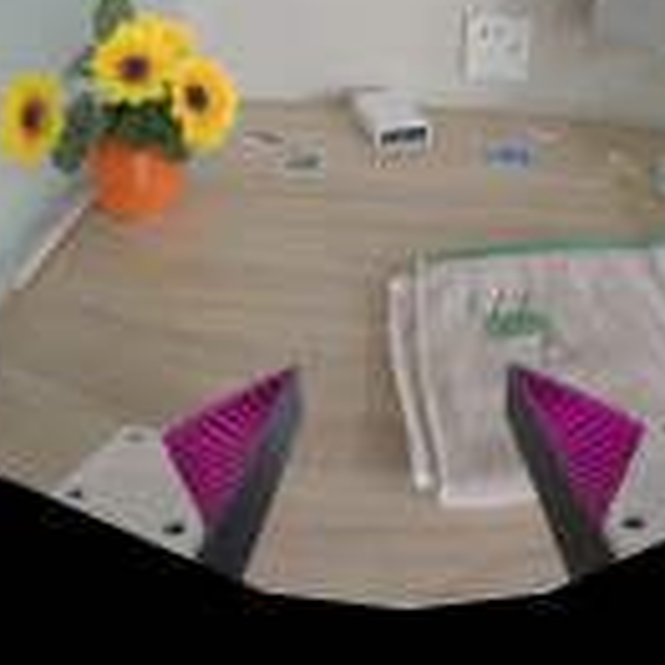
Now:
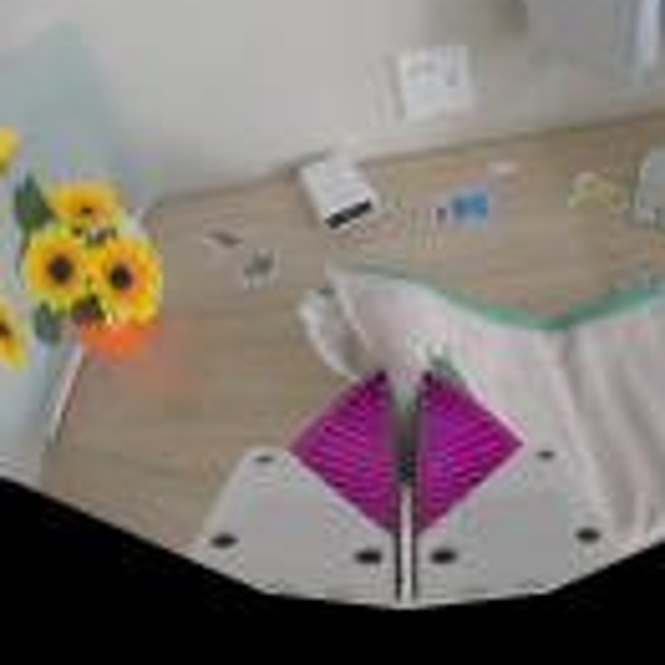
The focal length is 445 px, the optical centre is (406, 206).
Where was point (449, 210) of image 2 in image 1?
[495, 154]
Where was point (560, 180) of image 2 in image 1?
[593, 154]
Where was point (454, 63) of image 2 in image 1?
[518, 35]
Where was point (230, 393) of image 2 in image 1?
[263, 262]
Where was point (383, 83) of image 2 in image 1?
[452, 36]
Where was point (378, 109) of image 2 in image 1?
[440, 59]
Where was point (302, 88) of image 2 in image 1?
[377, 21]
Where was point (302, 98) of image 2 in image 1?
[374, 31]
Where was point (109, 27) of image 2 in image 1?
out of view
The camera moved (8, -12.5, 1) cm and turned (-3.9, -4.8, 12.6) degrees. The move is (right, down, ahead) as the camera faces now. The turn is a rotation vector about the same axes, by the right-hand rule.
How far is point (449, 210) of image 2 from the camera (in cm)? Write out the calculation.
In image 1: (495, 154)
Lens distortion: small
Without the rotation = (495, 154) rotated by (3.9, 4.8, -12.6) degrees = (518, 99)
Disparity in y = 99 - 210 = -111 px
Pixels from centre = 99 - 206 = -107 px
Depth = (focal length * move down - pixels from centre * move ahead) / disparity = (445 * (-12.5) - (-107) * 1) / (-111) = (-5562.5 - (-107)) / (-111) = -5455.5 / (-111) = 49.1 cm
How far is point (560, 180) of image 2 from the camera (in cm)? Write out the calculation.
In image 1: (593, 154)
Lens distortion: too large to triangulate
Depth by eye ≈ 48.9 cm
